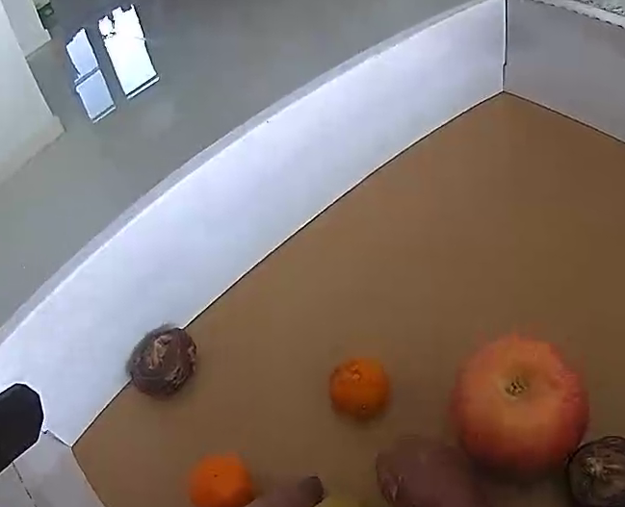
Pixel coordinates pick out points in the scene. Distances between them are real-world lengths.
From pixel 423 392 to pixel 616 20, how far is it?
302mm

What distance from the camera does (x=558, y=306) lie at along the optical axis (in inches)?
12.72

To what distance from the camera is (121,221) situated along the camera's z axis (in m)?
0.32

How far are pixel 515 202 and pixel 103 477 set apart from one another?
12.65 inches

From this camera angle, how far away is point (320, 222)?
422 millimetres

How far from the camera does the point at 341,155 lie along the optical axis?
1.353 feet

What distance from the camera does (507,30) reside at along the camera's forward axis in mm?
453

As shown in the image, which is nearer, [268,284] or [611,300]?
[611,300]

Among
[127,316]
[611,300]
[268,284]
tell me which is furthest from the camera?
[268,284]

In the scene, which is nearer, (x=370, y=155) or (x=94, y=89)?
(x=370, y=155)

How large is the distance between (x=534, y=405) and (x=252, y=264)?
0.741 feet

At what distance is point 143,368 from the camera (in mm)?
345

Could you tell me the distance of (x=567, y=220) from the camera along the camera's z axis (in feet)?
1.21

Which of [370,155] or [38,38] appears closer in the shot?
[370,155]

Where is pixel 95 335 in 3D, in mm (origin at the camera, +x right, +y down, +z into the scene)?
(-130, 41, 334)

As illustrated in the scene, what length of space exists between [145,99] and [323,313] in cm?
181.9

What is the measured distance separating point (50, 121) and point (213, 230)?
1.81 meters

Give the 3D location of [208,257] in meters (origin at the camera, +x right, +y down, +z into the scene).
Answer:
(-0.066, 0.001, 0.374)

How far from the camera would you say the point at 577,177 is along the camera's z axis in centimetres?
39.7

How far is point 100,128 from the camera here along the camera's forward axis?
75.85 inches

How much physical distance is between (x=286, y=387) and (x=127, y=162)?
1526 mm

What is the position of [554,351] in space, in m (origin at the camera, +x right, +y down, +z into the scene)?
(0.106, 0.042, 0.243)

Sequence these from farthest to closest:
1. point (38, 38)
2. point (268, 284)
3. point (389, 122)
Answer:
point (38, 38)
point (389, 122)
point (268, 284)
